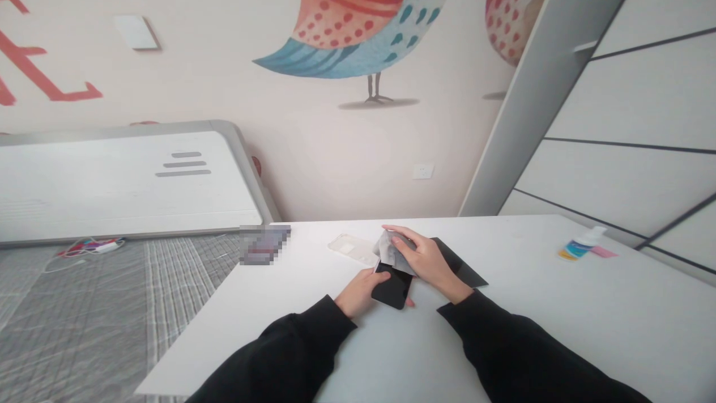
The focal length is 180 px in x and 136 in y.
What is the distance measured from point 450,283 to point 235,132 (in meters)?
0.799

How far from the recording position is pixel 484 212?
0.923m

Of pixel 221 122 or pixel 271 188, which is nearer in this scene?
pixel 221 122

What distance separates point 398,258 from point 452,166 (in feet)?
2.534

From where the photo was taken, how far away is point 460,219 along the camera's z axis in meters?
0.579

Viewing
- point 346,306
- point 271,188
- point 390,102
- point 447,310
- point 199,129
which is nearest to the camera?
point 346,306

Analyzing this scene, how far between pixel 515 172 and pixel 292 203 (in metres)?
0.986

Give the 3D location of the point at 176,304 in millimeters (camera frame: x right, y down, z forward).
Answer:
(-531, 400, 480)

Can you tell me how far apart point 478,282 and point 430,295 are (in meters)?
0.101

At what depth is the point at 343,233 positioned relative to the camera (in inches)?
20.47

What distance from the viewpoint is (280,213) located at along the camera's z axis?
942 millimetres

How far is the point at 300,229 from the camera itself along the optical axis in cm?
54.4

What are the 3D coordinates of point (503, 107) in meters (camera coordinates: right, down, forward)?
(0.546, -0.469, 0.733)

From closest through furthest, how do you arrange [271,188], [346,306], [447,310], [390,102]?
[346,306] → [447,310] → [390,102] → [271,188]

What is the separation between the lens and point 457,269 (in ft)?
1.263

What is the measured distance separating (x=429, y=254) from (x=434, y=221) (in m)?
0.317

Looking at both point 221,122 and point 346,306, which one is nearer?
point 346,306

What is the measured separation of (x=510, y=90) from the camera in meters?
0.696

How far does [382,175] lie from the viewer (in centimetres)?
89.8

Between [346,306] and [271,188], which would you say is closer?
[346,306]

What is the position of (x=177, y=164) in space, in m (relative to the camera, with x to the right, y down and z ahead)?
(-0.666, -0.179, 0.620)

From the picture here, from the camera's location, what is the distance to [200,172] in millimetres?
628

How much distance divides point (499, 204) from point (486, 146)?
34.4 centimetres
